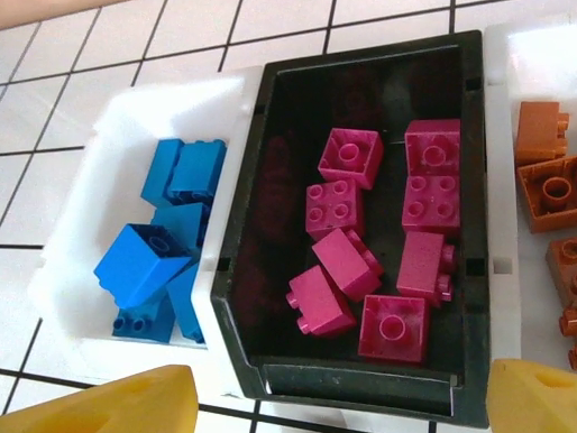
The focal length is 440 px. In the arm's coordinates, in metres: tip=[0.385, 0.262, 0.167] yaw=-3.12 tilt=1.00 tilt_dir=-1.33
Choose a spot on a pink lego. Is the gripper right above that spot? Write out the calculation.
Pink lego: at (395, 322)
Where the gripper would land: (439, 431)
Offset right in the image ≈ -0.013 m
Offset up in the image ≈ 0.050 m
Image right, in the arm's axes = (cos(yaw), sin(yaw)) = (cos(-3.12), sin(-3.12)) = (-1.000, -0.022)
Image up, in the arm's axes = (-sin(yaw), cos(yaw)) = (0.022, -1.000)
Move = offset right · image right + offset up · image up = -0.013 · (-1.000, -0.022) + 0.050 · (0.022, -1.000) = (0.014, -0.050) m
Goal = tip + move = (0.385, 0.262) + (0.014, -0.050) = (0.399, 0.212) m
Length of the move = √(0.014² + (-0.050)²) = 0.052 m
Lined up (within 0.02 m)? 0.052 ≥ 0.02, so no
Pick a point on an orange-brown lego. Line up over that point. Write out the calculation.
Orange-brown lego: at (560, 199)
Where the gripper would land: (439, 431)
Offset right in the image ≈ 0.077 m
Offset up in the image ≈ 0.101 m
Image right, in the arm's axes = (cos(yaw), sin(yaw)) = (cos(-3.12), sin(-3.12)) = (-1.000, -0.022)
Image up, in the arm's axes = (-sin(yaw), cos(yaw)) = (0.022, -1.000)
Move = offset right · image right + offset up · image up = 0.077 · (-1.000, -0.022) + 0.101 · (0.022, -1.000) = (-0.075, -0.103) m
Goal = tip + move = (0.385, 0.262) + (-0.075, -0.103) = (0.310, 0.159) m
Length of the move = √((-0.075)² + (-0.103)²) = 0.127 m
Lined up to begin with (within 0.02 m)? 0.127 ≥ 0.02, so no
